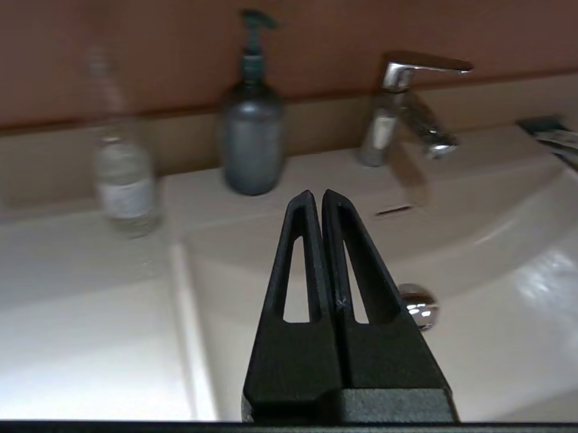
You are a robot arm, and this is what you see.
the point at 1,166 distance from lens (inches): 18.1
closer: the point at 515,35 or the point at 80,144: point at 80,144
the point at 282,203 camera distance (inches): 20.0
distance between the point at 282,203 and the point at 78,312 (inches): 10.7
